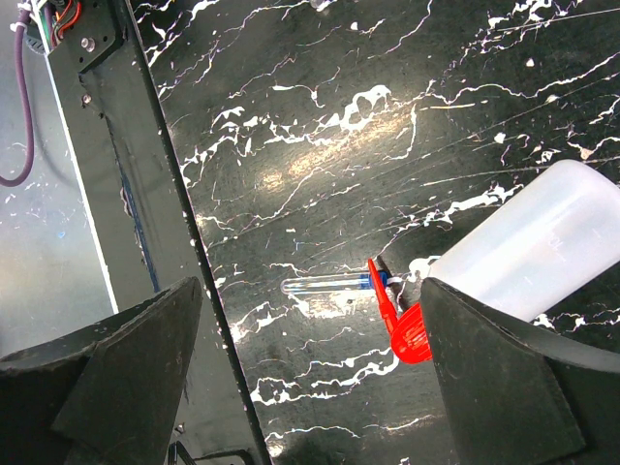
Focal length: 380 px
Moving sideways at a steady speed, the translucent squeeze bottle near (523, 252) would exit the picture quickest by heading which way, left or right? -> right
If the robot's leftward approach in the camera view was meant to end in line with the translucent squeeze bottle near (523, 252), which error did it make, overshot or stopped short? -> overshot
